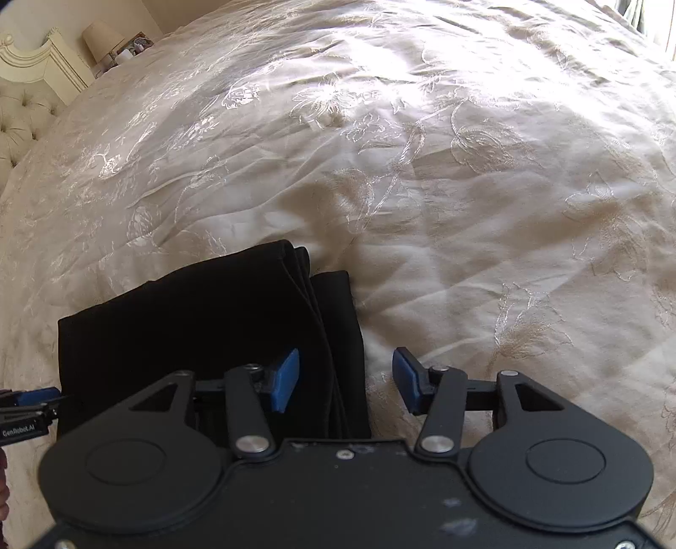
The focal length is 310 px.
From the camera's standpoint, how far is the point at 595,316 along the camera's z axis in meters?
0.132

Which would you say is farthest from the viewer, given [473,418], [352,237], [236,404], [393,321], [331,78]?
[331,78]

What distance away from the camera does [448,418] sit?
64mm

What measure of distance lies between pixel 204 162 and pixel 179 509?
12.27 inches

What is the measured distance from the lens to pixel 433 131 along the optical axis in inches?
8.54

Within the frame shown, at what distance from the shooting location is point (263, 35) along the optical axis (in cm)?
46.7

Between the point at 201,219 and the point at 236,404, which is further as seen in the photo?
the point at 201,219

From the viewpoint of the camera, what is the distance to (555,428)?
0.172 ft

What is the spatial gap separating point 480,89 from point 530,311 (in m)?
0.204

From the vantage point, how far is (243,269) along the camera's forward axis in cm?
14.9

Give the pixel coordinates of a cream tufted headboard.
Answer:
(21, 114)

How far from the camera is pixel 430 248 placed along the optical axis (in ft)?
0.594

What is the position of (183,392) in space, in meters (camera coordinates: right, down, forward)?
(-0.043, 0.031, 0.072)

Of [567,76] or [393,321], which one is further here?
[567,76]

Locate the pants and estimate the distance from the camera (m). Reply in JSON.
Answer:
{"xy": [190, 330], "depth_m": 0.159}

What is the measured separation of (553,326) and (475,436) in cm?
6.9

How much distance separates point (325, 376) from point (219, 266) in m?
0.076

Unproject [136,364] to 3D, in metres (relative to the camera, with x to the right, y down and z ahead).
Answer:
(-0.139, 0.058, 0.169)

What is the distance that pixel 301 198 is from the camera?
0.225 m
